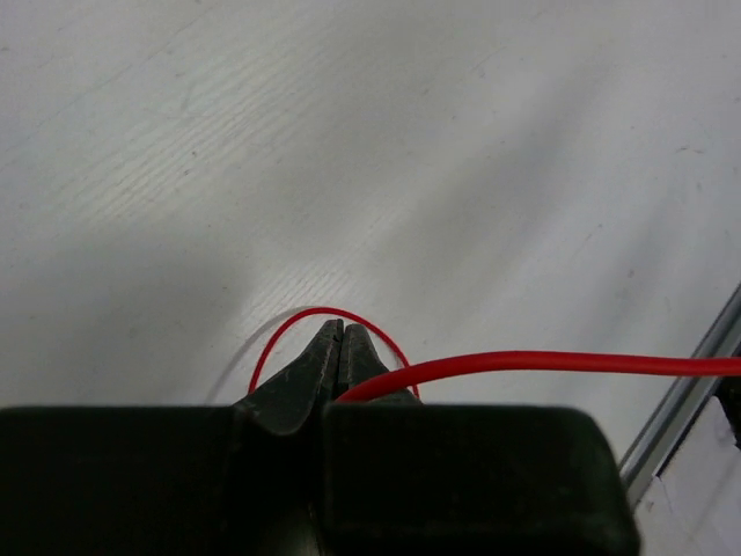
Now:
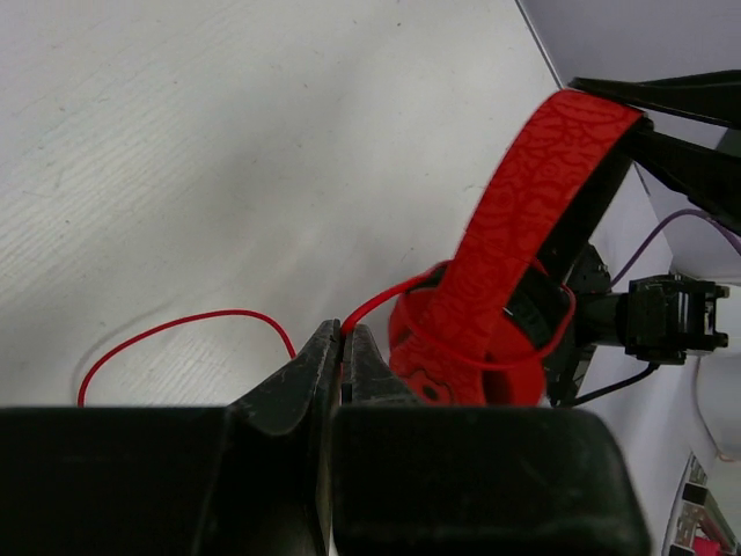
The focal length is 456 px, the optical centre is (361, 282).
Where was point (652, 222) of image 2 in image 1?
out of view
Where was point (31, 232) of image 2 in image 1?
[151, 163]
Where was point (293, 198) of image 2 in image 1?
[467, 146]
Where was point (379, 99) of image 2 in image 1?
[587, 18]
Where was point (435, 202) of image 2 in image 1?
[637, 166]
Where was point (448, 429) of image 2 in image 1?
on the gripper
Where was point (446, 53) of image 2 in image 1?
out of view
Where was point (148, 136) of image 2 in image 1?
[299, 46]
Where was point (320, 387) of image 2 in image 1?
on the gripper
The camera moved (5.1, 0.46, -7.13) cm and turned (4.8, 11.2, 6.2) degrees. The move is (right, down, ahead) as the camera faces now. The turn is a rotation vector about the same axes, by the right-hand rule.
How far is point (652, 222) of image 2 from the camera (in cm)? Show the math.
In image 1: out of view, so can't triangulate
Depth by eye ~ 71.9 cm
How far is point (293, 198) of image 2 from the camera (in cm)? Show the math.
In image 1: (467, 146)
Lens distortion: small
Corrected for the turn = (467, 146) rotated by (-4.8, -11.2, -6.2) degrees = (362, 184)
Shift in x = 362 - 293 = 69 px
Pixels from centre = 362 - 361 = 1 px
Depth = (focal length * move right - pixels from centre * move ahead) / shift = (456 * 5.1 - 1 * (-7.13)) / 69 = (2325.6 - (-7.13)) / 69 = 2332.73 / 69 = 33.8 cm
